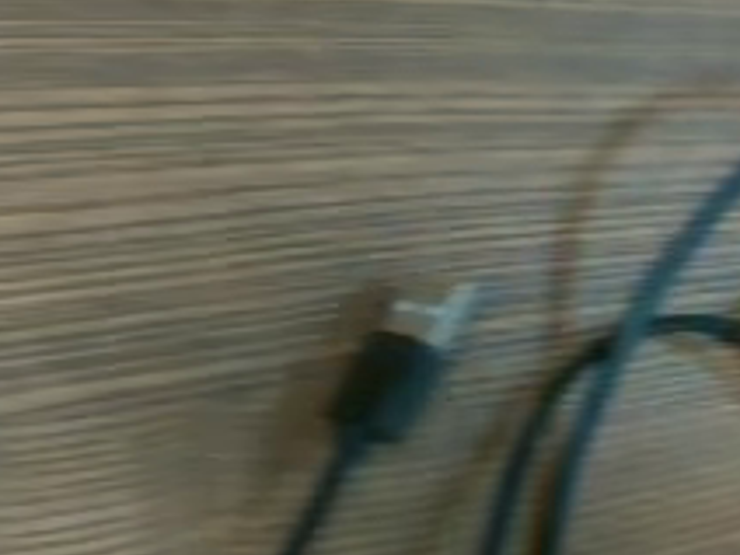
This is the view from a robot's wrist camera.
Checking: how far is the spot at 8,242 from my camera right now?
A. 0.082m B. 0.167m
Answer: B.
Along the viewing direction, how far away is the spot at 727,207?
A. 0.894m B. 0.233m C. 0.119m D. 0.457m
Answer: B.
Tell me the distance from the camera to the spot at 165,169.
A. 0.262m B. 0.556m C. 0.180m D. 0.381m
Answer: C.
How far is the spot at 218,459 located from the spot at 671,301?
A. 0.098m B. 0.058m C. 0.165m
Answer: A.
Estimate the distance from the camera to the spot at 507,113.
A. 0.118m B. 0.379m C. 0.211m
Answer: C.
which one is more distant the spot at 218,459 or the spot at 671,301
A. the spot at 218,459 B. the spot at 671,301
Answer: B.
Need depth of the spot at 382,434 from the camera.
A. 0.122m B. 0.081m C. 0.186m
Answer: C.
